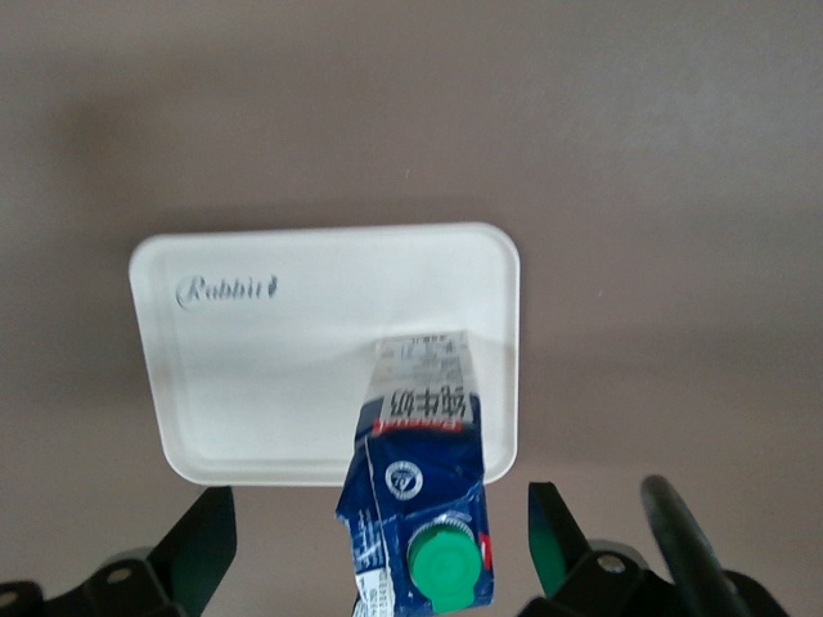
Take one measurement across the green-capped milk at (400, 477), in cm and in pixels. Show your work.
Actual span: about 6.3 cm
Edge pixels: (345, 482), (483, 471)
Apparent span = sqrt((483 - 345)^2 + (482 - 471)^2) = 138 px
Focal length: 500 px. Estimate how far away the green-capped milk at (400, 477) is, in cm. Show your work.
Distance from the camera = focal length * actual span / apparent span = 500 * 6.3 / 138 = 22.8 cm
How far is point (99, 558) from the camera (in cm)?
48.7
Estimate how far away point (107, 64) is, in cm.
36.5
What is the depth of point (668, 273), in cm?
38.1
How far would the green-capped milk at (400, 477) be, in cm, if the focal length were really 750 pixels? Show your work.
Distance from the camera = focal length * actual span / apparent span = 750 * 6.3 / 138 = 34.2 cm
